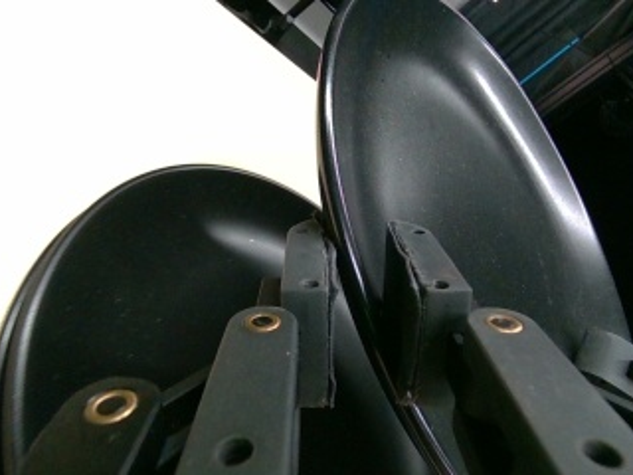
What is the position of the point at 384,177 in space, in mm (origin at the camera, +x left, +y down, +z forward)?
(-27, -24, 170)

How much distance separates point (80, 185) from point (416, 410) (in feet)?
0.577

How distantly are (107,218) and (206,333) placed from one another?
0.209 ft

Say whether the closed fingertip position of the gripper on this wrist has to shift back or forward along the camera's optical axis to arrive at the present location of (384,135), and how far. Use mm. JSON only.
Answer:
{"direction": "forward", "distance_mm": 64}

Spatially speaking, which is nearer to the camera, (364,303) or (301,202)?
(364,303)

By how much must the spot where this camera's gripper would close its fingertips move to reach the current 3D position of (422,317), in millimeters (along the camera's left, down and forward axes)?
(-8, 7, -38)

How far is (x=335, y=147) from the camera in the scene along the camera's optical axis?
108mm

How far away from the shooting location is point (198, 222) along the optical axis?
21.1 centimetres

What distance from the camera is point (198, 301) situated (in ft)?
0.643

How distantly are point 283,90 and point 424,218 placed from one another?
28.3cm

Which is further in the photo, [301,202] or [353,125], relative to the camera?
[301,202]

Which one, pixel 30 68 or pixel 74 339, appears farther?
pixel 30 68

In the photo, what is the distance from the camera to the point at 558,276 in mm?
222

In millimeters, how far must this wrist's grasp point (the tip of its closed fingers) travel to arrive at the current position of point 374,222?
40

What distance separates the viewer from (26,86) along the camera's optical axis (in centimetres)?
20.1

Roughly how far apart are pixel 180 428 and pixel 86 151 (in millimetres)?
182

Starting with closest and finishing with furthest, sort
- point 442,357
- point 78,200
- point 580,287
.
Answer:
point 442,357, point 78,200, point 580,287

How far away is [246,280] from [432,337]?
157 mm

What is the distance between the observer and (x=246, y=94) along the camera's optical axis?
1.165 feet

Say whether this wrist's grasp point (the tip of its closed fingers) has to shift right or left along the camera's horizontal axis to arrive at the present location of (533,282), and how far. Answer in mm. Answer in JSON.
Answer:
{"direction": "right", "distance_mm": 97}

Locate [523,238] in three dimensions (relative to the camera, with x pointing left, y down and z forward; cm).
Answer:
(-10.6, 0.0, 21.9)

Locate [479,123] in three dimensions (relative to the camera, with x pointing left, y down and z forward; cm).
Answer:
(-8.8, -6.2, 23.1)

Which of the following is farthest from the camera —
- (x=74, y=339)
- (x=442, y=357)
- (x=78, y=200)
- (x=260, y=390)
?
(x=78, y=200)

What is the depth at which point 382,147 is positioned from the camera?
17.5 centimetres

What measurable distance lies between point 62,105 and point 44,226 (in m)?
0.074

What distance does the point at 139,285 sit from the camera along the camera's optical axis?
0.581ft

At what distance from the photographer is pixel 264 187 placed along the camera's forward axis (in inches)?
9.28
